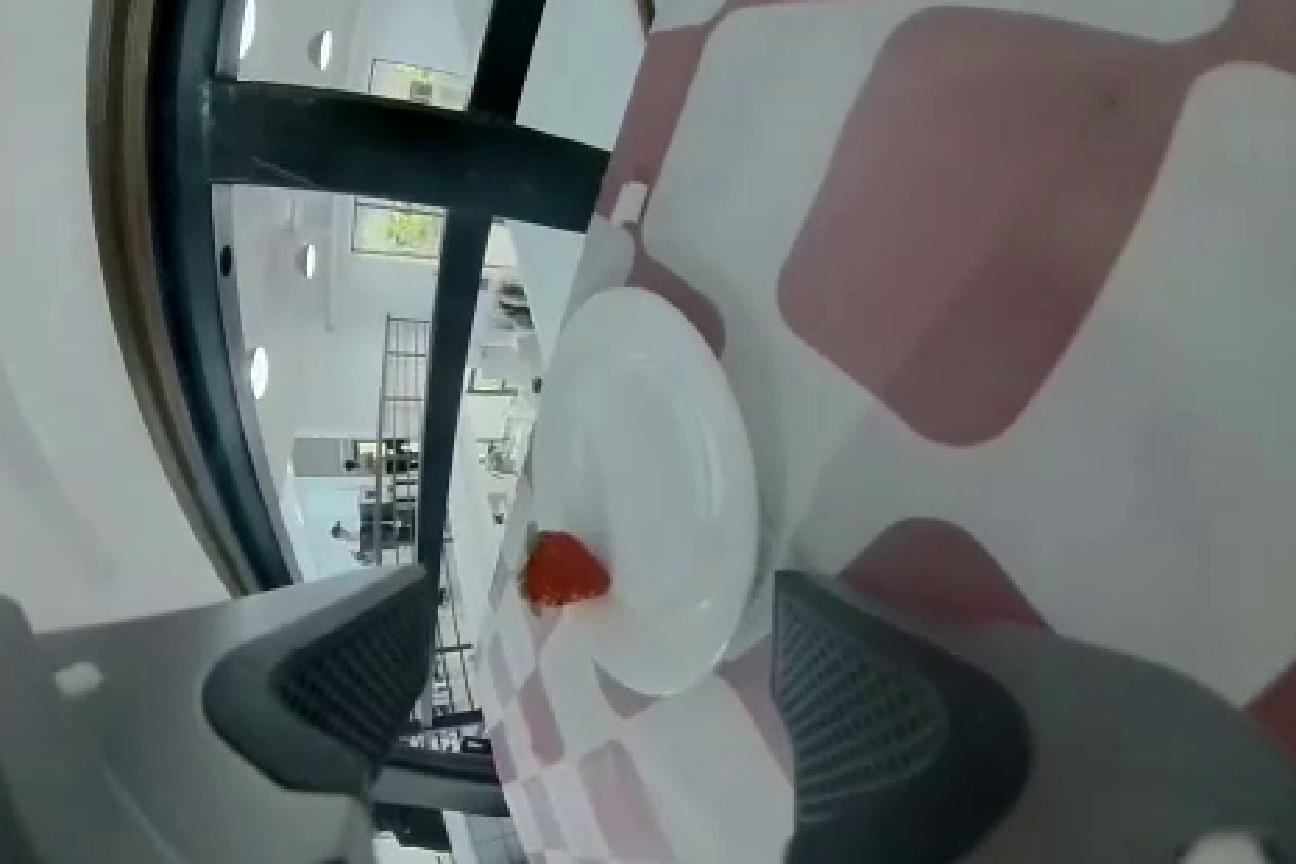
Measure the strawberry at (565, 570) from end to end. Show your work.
Physical size ≈ 2.6 cm
Opposite edges: (565, 533), (565, 603)
Size in pixels = 603 - 533 = 70 px
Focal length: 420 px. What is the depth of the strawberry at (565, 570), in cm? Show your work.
Distance = focal length × physical size / size in pixels = 420 × 2.6 / 70 = 15.6 cm
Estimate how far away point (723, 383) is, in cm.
13.0
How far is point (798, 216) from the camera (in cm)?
10.5
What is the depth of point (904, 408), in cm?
7.9
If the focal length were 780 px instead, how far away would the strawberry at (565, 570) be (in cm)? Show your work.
Distance = focal length × physical size / size in pixels = 780 × 2.6 / 70 = 29.0 cm
